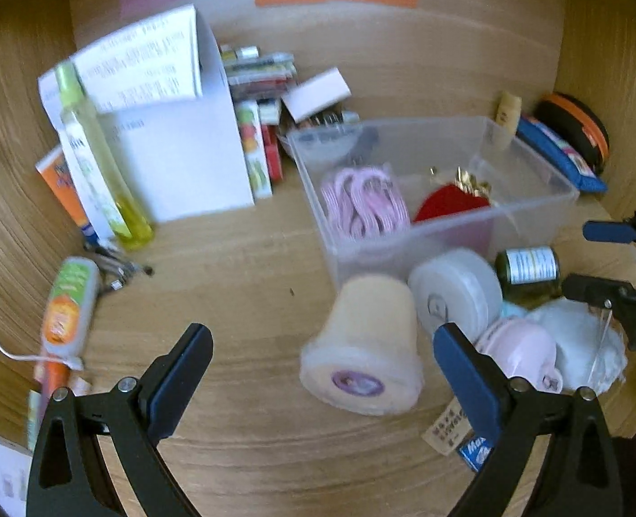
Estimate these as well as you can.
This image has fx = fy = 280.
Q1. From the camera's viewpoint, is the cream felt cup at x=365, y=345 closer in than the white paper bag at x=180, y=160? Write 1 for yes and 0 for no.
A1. 1

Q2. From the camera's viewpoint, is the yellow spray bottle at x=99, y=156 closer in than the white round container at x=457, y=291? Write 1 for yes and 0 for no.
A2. 0

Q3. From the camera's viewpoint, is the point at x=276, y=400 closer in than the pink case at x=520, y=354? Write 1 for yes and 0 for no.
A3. 0

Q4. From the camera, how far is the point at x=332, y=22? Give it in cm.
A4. 25.2 centimetres

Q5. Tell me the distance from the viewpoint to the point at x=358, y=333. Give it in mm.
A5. 129 millimetres

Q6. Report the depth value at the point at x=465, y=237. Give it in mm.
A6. 180 millimetres

